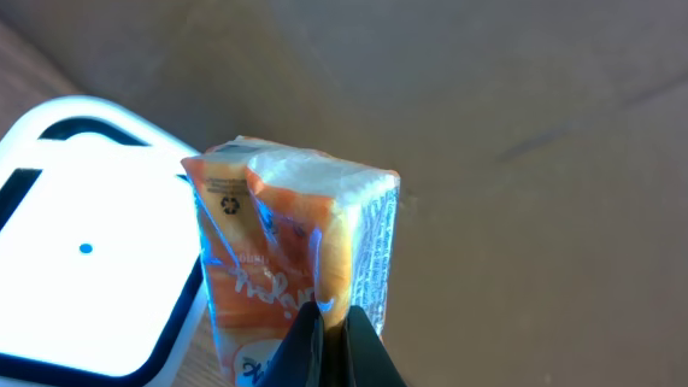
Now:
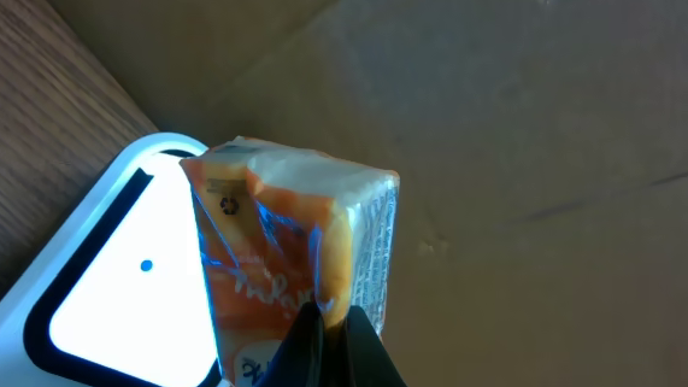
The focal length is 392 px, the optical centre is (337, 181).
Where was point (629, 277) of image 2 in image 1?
[612, 211]
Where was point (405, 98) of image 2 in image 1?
[350, 38]
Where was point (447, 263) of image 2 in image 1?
[422, 218]
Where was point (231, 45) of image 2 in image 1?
[158, 2]
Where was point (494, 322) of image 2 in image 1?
[478, 276]
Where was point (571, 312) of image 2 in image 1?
[556, 256]
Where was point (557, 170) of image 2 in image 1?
[522, 100]
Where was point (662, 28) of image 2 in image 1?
out of view
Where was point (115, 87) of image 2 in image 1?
[44, 64]
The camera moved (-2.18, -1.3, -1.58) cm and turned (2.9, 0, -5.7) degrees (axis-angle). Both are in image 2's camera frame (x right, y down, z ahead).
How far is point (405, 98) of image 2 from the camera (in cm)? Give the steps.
Match in image 1: (350, 38)
Lens distortion: small
With the camera's turn undone = (350, 38) rotated by (-2.9, 0, 5.7) degrees = (363, 62)
Disparity in x = 363 - 405 = -42 px
Pixels from centre = 363 - 337 = 26 px
Depth = (focal length * move right - pixels from centre * move ahead) / disparity = (392 * (-2.18) - 26 * (-1.58)) / (-42) = (-854.56 - (-41.08)) / (-42) = -813.48 / (-42) = 19.4 cm
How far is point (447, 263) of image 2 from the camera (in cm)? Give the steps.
Match in image 1: (422, 218)
Lens distortion: small
With the camera's turn undone = (422, 218) rotated by (-2.9, 0, 5.7) degrees = (417, 246)
Disparity in x = 417 - 447 = -30 px
Pixels from centre = 417 - 337 = 80 px
Depth = (focal length * move right - pixels from centre * move ahead) / disparity = (392 * (-2.18) - 80 * (-1.58)) / (-30) = (-854.56 - (-126.4)) / (-30) = -728.16 / (-30) = 24.3 cm
